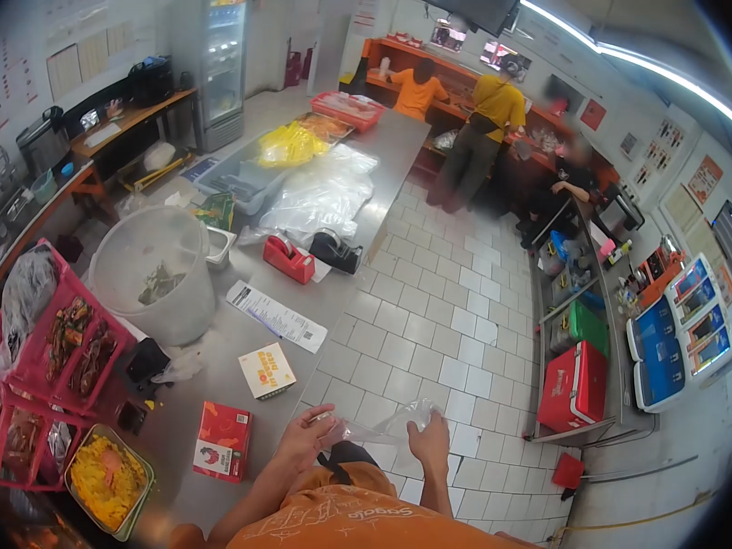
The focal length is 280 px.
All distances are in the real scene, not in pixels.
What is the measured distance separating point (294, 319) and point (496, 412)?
154.5cm

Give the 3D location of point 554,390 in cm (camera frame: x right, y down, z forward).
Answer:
(120.6, 73.7, 137.9)

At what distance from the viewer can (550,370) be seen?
5.139ft

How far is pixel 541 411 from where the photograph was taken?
1392 mm

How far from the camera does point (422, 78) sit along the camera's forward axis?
2.080 metres

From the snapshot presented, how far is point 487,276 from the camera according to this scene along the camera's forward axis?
2.221m

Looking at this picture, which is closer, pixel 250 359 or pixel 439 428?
pixel 439 428

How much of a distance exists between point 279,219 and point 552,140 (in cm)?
317.5

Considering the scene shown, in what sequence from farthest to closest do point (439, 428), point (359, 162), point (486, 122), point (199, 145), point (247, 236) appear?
point (199, 145) > point (486, 122) > point (359, 162) > point (247, 236) > point (439, 428)

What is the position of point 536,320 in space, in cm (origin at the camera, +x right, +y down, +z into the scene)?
(145.7, 39.7, 205.7)

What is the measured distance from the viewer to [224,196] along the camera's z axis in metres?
0.809

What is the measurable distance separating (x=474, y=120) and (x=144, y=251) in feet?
7.446

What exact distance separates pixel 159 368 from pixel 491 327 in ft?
6.674

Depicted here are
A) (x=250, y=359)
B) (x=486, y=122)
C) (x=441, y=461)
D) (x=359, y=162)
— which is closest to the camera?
(x=441, y=461)

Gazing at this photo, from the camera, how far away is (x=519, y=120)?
1685 millimetres

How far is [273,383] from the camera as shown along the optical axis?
0.592 meters

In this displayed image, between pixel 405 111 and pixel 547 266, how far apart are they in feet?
6.285

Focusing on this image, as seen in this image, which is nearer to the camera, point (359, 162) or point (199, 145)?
point (359, 162)

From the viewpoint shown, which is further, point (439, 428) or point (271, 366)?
point (271, 366)

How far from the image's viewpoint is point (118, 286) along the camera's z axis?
0.572m

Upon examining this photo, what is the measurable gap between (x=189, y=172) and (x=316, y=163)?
0.622 meters

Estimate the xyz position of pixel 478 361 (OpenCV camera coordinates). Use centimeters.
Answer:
(77.2, 59.3, 175.2)

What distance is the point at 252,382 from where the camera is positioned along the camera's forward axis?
57.9cm
